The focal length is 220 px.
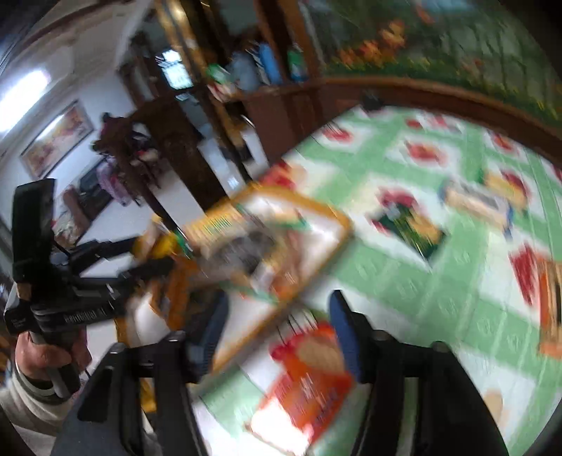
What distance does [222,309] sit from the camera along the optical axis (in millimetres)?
100

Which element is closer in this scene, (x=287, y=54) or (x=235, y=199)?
(x=235, y=199)

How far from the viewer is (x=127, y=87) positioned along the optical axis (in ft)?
9.06

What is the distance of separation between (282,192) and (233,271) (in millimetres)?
126

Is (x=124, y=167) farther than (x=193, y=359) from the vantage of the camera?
Yes

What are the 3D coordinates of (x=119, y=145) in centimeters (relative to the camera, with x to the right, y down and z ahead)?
(-45.4, -26.1, 45.2)

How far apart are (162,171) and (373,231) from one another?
3.40 metres

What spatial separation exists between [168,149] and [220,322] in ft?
2.17

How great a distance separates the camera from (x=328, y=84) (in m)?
1.07

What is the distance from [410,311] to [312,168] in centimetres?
28.5

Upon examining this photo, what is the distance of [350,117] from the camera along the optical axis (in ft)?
1.60

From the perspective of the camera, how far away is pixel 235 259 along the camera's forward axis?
0.20 metres

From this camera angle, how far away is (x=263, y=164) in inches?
78.65

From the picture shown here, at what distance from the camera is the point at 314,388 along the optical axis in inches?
5.56

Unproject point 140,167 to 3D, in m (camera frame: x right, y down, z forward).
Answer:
(-1.815, -0.903, 2.306)

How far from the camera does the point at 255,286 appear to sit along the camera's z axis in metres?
0.19

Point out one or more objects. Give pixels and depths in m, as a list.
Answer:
- tray (337, 225): 0.226 m

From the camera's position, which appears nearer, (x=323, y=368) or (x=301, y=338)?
(x=323, y=368)
